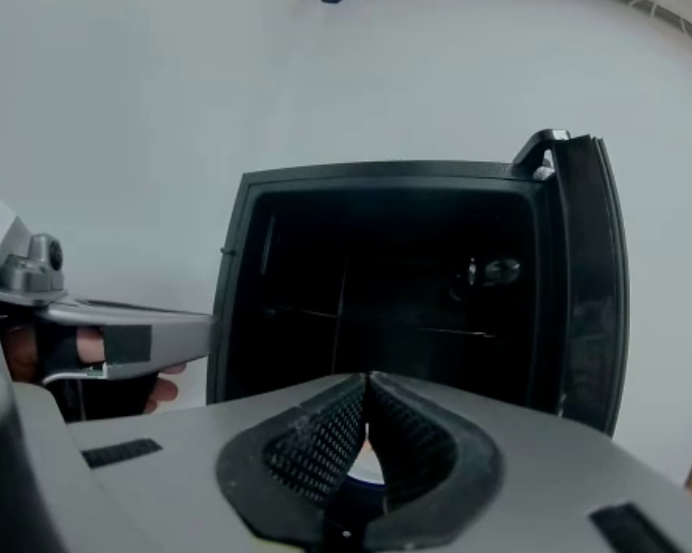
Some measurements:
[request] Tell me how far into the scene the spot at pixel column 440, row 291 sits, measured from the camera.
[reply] The spot at pixel column 440, row 291 sits about 18.0 inches away.
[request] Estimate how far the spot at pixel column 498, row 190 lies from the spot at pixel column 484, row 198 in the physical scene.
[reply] About 0.6 inches.
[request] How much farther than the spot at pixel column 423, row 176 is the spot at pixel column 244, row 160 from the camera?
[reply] About 18.1 inches.
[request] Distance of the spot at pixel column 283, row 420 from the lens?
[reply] The camera is 2.8 inches from the spot at pixel column 283, row 420.
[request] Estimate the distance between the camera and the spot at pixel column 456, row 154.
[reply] Close to 22.5 inches.
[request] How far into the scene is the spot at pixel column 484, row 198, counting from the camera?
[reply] About 7.9 inches from the camera.
